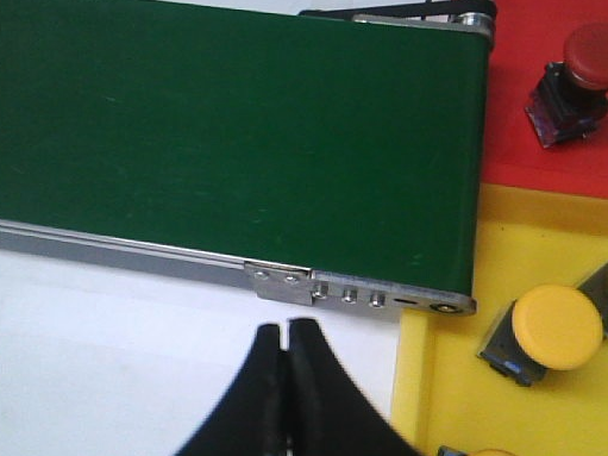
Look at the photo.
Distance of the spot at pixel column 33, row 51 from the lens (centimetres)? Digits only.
33.6
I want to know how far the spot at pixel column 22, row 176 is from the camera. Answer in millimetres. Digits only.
310
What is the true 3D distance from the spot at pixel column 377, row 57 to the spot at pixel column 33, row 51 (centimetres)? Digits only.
19.9
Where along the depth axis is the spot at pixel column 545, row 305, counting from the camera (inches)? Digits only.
10.7
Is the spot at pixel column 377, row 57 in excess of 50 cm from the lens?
No.
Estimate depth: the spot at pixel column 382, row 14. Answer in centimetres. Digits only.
34.5
